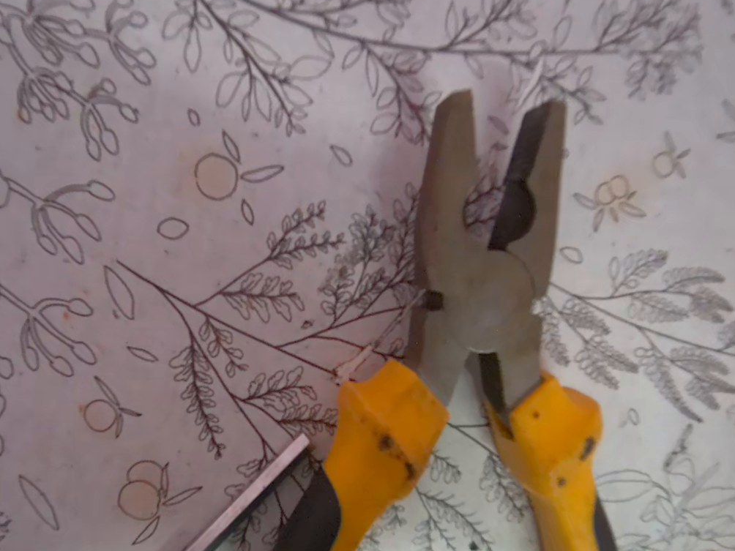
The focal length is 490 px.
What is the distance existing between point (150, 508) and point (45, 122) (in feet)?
0.264

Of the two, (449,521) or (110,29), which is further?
(449,521)

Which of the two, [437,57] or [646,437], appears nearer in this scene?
[437,57]

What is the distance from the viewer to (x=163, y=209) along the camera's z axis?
10.2 cm

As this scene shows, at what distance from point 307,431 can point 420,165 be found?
0.063 m

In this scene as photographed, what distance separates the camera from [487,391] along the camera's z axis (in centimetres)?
11.5

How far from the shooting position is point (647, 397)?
5.47 inches

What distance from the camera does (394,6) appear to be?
11.6cm

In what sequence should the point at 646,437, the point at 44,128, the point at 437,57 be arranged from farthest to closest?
the point at 646,437 → the point at 437,57 → the point at 44,128

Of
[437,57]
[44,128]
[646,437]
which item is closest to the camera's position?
[44,128]

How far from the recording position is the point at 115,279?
0.325ft

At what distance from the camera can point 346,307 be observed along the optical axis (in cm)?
11.4

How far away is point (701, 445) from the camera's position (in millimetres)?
145

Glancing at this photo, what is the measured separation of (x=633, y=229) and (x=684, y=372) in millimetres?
40

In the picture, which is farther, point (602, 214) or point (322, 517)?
point (602, 214)

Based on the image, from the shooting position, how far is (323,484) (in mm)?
99

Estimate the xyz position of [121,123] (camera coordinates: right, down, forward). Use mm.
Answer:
(-51, -29, 99)

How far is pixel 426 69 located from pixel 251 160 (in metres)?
0.043

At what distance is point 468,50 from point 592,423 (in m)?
0.081

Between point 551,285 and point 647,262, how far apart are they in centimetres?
2.7

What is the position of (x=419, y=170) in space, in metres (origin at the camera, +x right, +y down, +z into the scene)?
(0.011, -0.021, 0.118)

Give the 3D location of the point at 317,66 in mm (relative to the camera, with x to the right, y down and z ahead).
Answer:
(-12, -41, 111)

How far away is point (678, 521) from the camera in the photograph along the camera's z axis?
144mm
